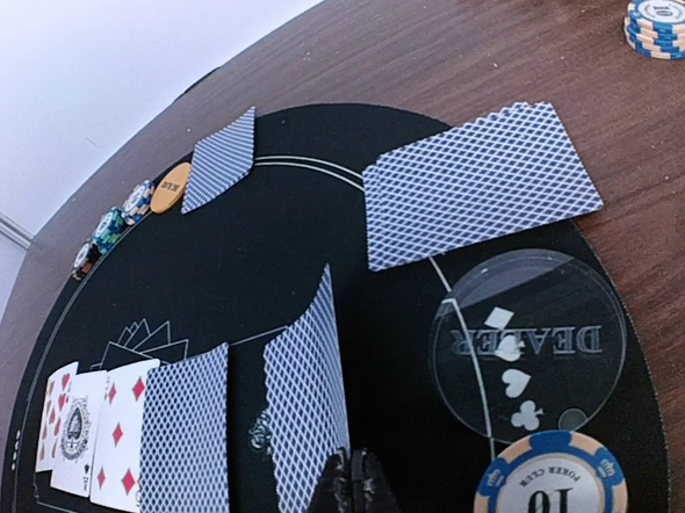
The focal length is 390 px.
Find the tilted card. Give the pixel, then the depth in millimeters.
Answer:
(309,403), 135 millimeters

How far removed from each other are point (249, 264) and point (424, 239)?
0.09 m

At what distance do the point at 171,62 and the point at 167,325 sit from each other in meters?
0.41

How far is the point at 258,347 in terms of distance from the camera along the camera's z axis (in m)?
0.17

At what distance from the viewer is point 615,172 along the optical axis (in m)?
0.12

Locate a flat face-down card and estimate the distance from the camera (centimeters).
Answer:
(187, 449), 15.4 centimeters

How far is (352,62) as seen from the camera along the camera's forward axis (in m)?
0.27

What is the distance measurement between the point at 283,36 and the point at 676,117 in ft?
1.26

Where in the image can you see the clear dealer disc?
(527, 345)

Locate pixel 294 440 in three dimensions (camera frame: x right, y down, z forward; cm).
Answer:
(-1.7, 6.6, 13.1)

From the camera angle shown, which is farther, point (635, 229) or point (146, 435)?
point (146, 435)

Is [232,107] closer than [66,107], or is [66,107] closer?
[232,107]

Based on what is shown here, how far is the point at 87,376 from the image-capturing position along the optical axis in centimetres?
22.7

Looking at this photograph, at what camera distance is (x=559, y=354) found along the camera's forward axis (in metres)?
0.10

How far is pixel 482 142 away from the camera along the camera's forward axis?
156 millimetres

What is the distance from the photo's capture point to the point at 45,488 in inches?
7.71

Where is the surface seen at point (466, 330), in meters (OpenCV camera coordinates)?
(0.039, 0.023, 0.119)

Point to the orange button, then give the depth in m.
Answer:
[170,187], 0.295 m

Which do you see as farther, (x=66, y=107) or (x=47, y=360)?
(x=66, y=107)

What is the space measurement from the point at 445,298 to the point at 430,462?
0.177ft

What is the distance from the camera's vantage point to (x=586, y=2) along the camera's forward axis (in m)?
0.18
